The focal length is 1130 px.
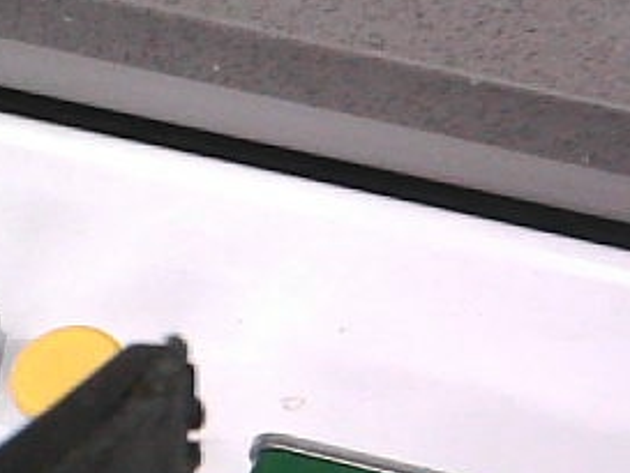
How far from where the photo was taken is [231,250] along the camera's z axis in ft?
1.730

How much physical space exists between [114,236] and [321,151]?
0.337ft

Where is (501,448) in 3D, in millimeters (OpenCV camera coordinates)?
(75, 85, 457)

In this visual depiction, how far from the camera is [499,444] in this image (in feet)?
1.505

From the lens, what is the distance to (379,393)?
47.6 cm

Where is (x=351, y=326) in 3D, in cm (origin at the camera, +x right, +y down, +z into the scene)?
(1.6, 3.9, 49.8)

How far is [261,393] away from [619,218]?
183 mm

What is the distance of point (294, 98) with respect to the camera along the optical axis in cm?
50.6

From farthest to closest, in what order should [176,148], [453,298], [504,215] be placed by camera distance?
[176,148] > [504,215] > [453,298]

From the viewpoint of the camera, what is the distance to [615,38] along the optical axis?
476 mm

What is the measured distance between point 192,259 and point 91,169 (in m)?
0.076

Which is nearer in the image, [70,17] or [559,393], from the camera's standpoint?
[559,393]

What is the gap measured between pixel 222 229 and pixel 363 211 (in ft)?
0.215

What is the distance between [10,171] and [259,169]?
116 mm

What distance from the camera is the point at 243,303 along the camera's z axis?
509 mm

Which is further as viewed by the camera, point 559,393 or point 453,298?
point 453,298

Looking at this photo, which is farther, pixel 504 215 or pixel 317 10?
pixel 504 215

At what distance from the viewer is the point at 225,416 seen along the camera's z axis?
0.474 m

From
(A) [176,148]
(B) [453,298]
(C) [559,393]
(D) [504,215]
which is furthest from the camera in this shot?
(A) [176,148]

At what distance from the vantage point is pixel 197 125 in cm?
56.4

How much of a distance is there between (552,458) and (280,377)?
0.117m

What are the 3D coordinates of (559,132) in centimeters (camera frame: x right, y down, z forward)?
(10.3, -4.4, 46.8)

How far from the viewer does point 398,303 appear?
1.654 ft
